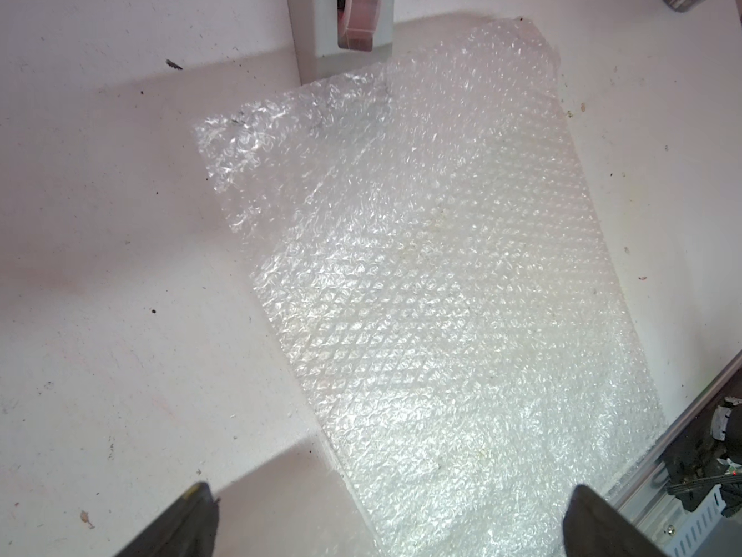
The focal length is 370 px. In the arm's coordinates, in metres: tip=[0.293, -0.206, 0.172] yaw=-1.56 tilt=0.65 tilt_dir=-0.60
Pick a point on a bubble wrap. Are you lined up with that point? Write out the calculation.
Bubble wrap: pixel (399, 183)
Spot straight below the gripper: (285, 392)
Offset right in the image ≈ 0.079 m
Offset up in the image ≈ 0.136 m
Image right, in the arm's axes = (cos(yaw), sin(yaw)) = (cos(-1.56), sin(-1.56)) = (0.011, -1.000)
Image up, in the arm's axes = (-sin(yaw), cos(yaw)) = (1.000, 0.011)
Move = offset right * image right + offset up * image up = 0.079 * (0.011, -1.000) + 0.136 * (1.000, 0.011) = (0.137, -0.078) m
New position = tip + move = (0.293, -0.206) + (0.137, -0.078) = (0.430, -0.284) m
Distance to move = sqrt(0.137^2 + (-0.078)^2) = 0.158 m
Lined up (within 0.02 m)? 0.158 >= 0.02, so no
